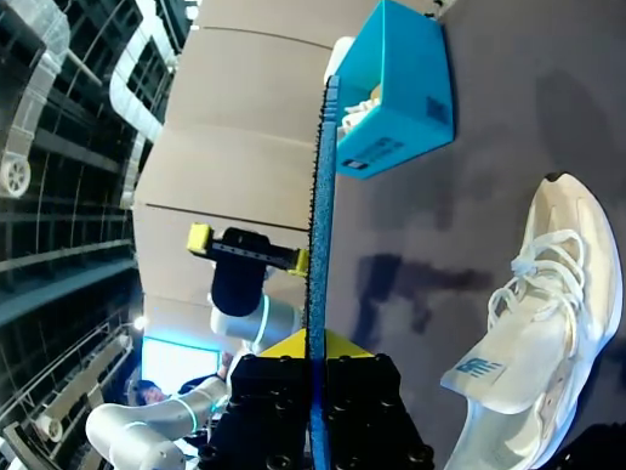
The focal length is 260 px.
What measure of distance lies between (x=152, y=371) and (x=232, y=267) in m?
2.010

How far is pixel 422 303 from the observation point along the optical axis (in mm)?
375

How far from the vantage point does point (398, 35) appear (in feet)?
1.055

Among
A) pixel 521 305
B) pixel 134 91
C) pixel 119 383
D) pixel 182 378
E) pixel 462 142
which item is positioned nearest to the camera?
pixel 521 305

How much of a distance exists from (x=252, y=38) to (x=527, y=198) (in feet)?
6.558

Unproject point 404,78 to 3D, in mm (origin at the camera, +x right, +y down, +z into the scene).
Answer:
(139, -241, 321)

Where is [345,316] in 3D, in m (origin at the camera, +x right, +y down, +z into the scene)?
(0.087, 0.221, 0.668)

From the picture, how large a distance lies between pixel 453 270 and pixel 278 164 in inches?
61.01

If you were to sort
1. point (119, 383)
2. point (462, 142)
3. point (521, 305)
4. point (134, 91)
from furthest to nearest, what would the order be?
1. point (119, 383)
2. point (134, 91)
3. point (462, 142)
4. point (521, 305)

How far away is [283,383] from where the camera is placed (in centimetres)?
7.4

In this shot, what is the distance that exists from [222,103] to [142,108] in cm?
469.2

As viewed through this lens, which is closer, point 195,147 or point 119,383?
point 195,147

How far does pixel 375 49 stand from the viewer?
0.490 metres

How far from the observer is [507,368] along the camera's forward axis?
0.090m

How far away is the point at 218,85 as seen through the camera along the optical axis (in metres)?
1.527

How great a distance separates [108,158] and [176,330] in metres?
4.950

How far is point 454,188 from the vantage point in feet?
1.122

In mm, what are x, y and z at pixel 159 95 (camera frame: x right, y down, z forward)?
(-3810, -3455, 4797)

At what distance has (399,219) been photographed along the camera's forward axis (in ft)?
1.594

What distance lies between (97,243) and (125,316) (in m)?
2.427

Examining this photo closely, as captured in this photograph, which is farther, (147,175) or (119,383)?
(119,383)

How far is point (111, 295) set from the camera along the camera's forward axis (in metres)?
4.897

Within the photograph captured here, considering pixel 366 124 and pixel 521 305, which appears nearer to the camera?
pixel 521 305
